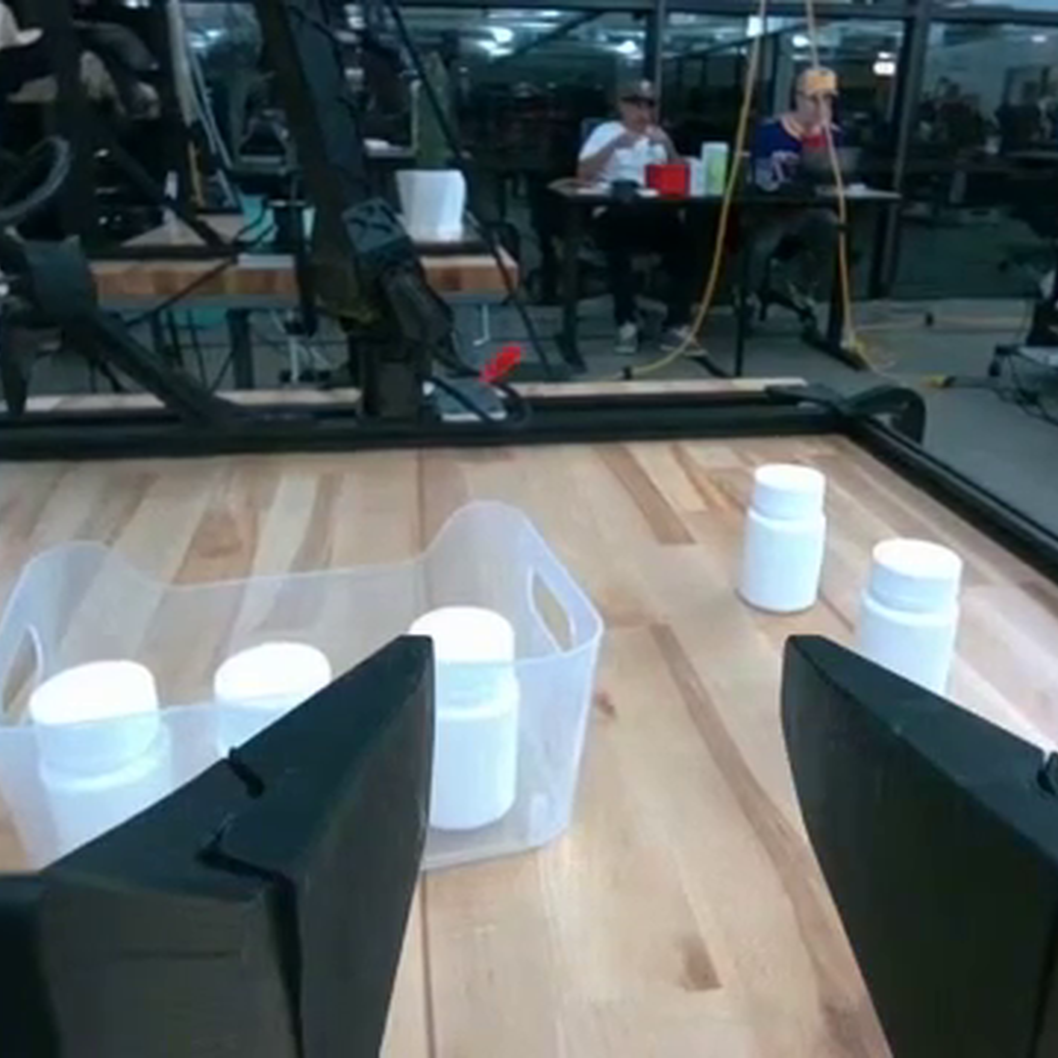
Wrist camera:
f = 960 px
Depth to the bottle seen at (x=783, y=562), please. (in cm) 49.9
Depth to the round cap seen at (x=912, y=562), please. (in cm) 39.7
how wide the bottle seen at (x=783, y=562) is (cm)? 3.9
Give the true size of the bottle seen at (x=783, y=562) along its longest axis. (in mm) 78
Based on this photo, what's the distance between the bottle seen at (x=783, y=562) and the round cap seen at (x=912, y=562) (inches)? 4.1
